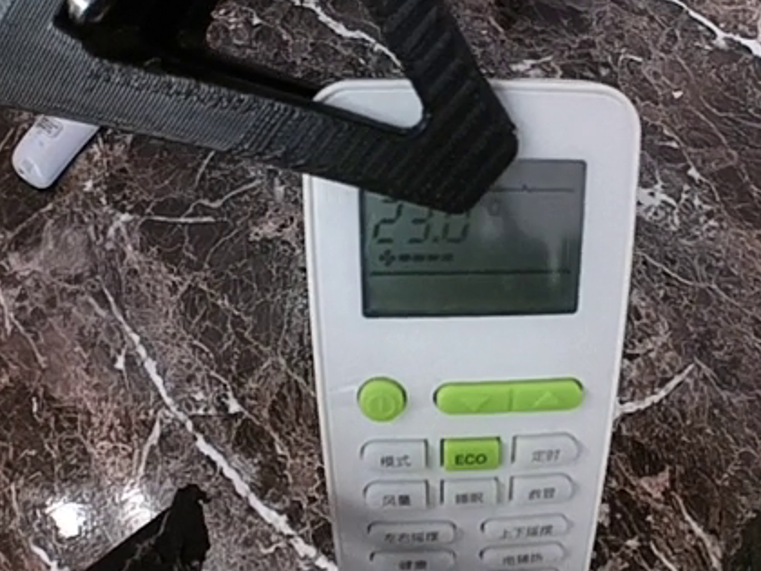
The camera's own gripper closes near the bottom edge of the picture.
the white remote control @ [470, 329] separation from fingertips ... 38mm
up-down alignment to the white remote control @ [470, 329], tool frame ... up 28mm
